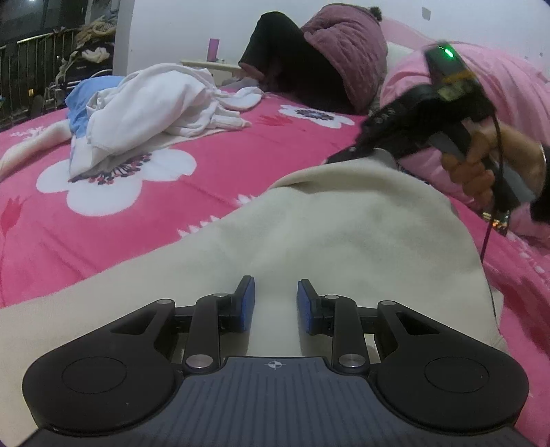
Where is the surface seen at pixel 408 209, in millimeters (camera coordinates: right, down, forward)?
(102, -14, 182)

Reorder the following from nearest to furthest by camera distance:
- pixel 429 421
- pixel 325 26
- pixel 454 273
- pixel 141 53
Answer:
1. pixel 429 421
2. pixel 454 273
3. pixel 325 26
4. pixel 141 53

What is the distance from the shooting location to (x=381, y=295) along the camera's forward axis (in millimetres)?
144

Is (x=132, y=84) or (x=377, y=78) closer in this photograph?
(x=132, y=84)

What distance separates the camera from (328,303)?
0.102 m

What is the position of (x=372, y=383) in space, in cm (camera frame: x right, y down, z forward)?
(2.3, 3.9, 5.2)

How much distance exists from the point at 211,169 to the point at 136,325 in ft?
0.865

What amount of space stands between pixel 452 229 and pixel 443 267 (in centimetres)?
3.8

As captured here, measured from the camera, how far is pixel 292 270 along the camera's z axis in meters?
0.150

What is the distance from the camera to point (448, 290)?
15.0cm

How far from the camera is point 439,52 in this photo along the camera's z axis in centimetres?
16.8

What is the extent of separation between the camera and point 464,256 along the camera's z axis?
0.554 ft

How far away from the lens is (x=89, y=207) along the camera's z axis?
21.1 cm

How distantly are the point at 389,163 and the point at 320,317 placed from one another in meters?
0.185

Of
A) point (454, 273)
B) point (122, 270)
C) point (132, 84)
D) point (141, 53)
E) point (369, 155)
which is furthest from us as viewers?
point (141, 53)

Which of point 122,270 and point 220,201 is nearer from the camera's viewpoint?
point 122,270

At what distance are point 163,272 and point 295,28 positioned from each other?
1056 millimetres

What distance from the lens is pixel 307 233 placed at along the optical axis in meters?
0.168

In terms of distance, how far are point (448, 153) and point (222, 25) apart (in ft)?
5.701

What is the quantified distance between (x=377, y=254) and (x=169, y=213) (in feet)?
0.600

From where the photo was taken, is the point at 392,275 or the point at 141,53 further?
the point at 141,53

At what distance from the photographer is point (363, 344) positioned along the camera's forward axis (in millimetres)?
68

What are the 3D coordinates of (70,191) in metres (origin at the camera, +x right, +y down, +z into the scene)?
(-0.239, -0.041, 0.225)
